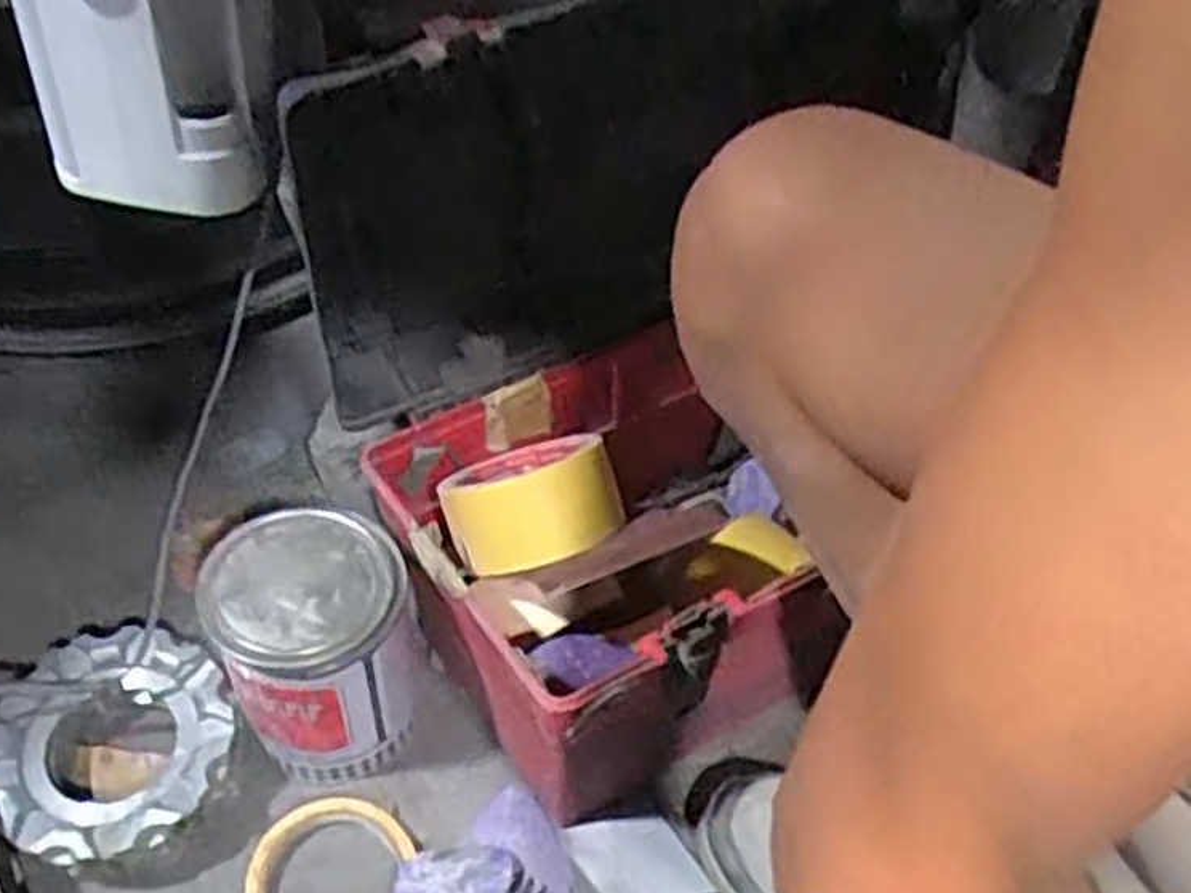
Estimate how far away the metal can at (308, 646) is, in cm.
62.6
